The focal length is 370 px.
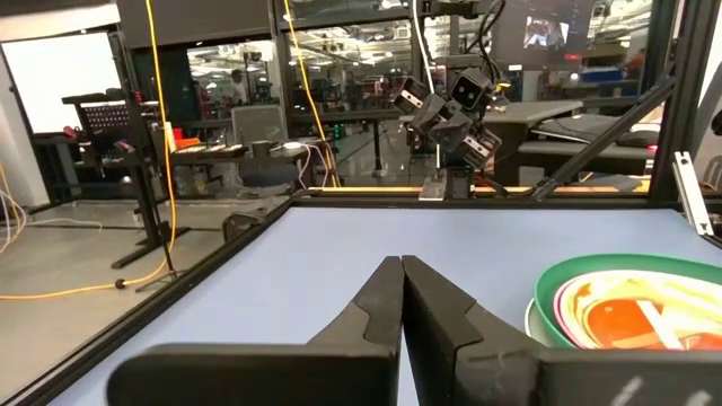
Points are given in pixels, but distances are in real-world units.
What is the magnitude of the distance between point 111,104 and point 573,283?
2.41m

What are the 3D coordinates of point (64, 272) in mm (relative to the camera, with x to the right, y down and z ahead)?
(-2083, 457, 2513)

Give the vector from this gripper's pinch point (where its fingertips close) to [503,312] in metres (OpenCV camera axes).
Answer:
(0.146, 0.100, 0.298)

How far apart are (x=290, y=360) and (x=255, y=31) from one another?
3.71m

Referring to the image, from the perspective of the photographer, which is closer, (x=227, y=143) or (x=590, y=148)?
(x=590, y=148)

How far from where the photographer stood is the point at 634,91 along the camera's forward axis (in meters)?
3.33

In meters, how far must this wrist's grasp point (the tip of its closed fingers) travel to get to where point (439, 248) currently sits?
0.48

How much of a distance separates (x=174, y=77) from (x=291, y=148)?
2087 millimetres

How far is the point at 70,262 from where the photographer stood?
8.769 feet

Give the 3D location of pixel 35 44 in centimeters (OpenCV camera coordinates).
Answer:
(-297.2, -146.8, 327.4)

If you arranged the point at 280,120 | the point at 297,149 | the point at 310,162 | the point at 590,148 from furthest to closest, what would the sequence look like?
the point at 280,120 > the point at 310,162 > the point at 297,149 > the point at 590,148

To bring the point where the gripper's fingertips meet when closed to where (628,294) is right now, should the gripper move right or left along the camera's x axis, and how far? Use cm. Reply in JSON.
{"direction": "right", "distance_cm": 25.8}

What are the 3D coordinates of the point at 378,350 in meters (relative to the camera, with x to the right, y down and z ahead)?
(0.001, 0.014, 0.035)

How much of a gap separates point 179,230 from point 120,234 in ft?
1.97

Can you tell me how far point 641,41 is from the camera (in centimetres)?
323.7

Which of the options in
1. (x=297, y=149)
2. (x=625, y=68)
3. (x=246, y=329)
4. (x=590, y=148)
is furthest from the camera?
(x=625, y=68)

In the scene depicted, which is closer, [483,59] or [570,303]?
[570,303]

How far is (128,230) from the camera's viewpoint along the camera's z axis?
3.23 meters

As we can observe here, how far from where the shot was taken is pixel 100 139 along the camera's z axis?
2.13 metres

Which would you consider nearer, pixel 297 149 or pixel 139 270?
pixel 297 149

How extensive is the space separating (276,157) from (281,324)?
172.7 centimetres

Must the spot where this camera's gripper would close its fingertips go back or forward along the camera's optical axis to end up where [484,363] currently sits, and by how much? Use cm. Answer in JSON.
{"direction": "back", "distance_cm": 6.1}

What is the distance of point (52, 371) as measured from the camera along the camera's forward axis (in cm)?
35.0

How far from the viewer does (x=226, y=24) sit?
321.9cm

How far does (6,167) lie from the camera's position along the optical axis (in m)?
3.43

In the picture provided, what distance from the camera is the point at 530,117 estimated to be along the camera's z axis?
3.363 ft

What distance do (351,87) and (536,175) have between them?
2.83 m
